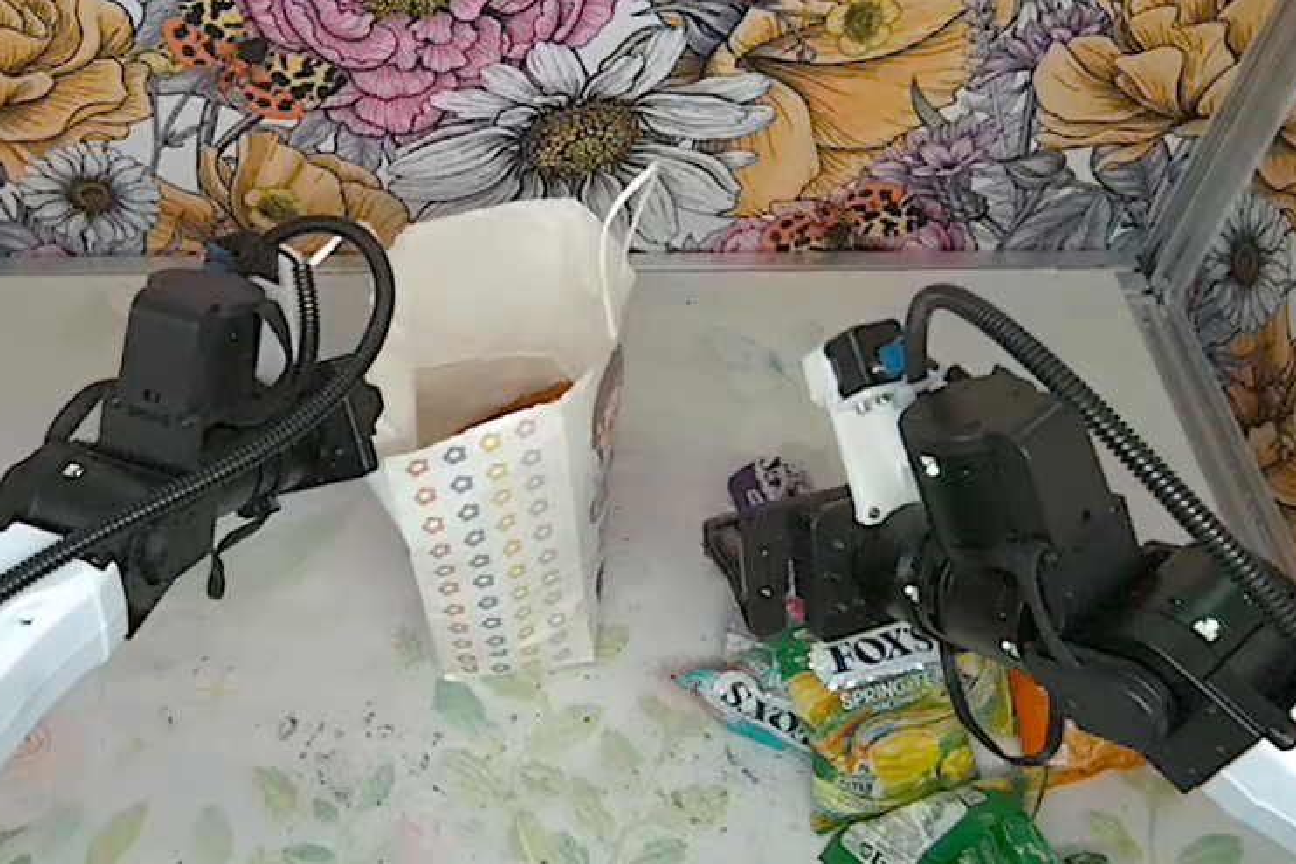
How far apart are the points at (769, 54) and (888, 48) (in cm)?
9.7
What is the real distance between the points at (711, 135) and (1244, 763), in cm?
78.9
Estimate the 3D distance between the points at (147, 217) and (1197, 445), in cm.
95.5
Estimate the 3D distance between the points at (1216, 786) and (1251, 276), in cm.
81.7
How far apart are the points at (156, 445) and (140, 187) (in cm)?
65.1
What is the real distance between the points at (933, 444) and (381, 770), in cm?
53.0
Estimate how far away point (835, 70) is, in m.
1.122
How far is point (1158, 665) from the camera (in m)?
0.478
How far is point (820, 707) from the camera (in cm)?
87.5
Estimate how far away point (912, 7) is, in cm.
106.7
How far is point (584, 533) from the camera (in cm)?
87.3
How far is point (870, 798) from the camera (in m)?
0.878
